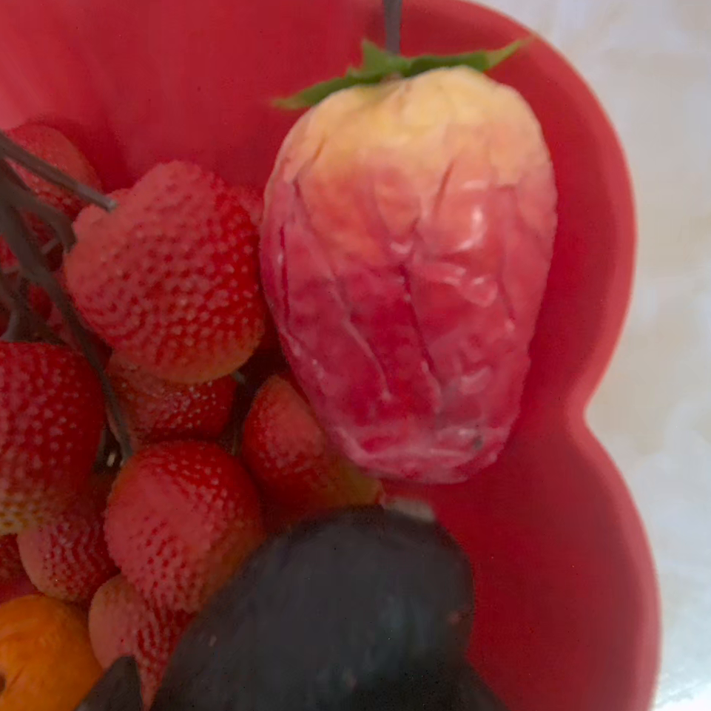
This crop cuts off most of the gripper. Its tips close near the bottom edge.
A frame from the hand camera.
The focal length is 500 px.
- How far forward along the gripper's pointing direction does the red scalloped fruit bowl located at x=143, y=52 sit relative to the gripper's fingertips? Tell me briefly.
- 10.4 cm forward.
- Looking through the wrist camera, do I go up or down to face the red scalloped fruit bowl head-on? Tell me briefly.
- Up.
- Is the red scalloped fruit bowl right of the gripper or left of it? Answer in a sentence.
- Pretty sure it's left.
